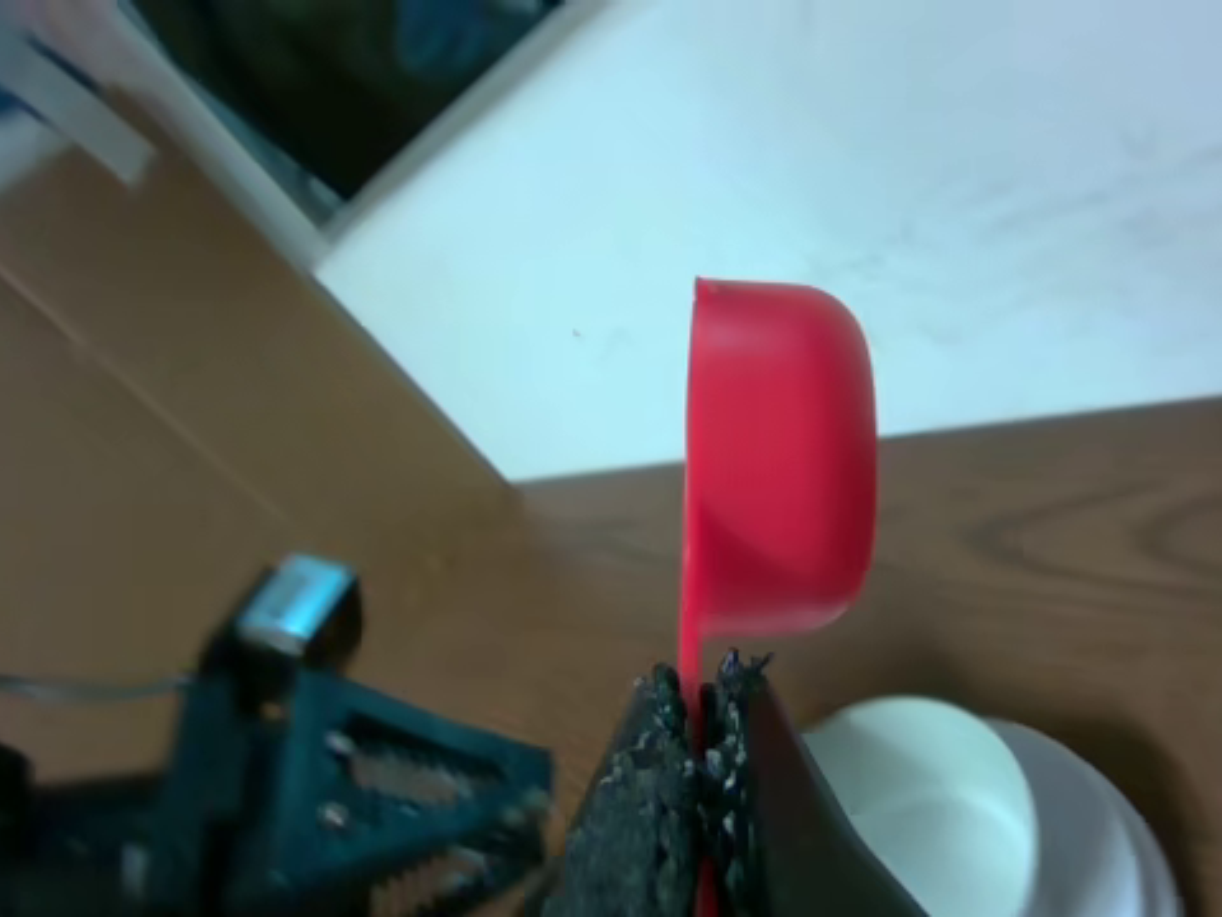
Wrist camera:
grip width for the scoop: 22 mm
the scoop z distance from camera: 93 mm
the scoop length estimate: 41 mm
